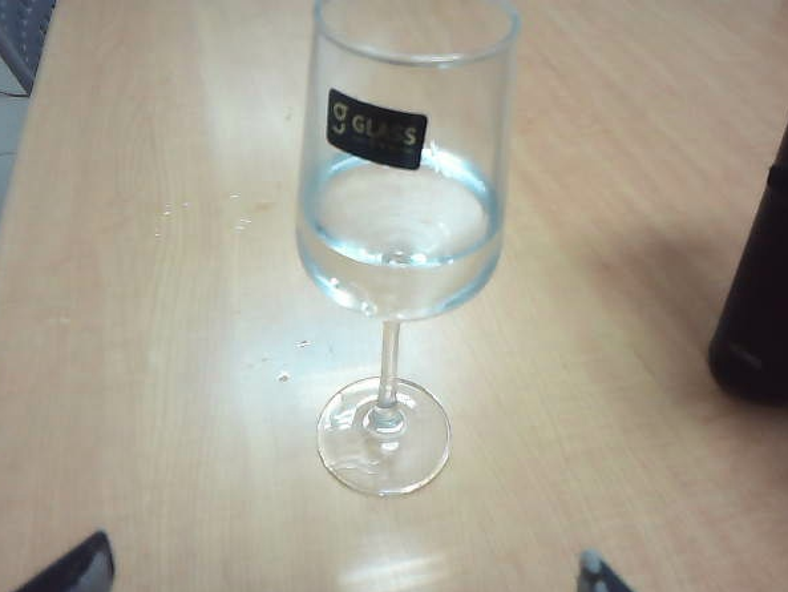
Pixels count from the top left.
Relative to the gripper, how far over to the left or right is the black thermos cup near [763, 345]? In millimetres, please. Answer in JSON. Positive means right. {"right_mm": 205}
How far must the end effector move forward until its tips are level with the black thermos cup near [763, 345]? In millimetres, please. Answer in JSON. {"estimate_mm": 220}
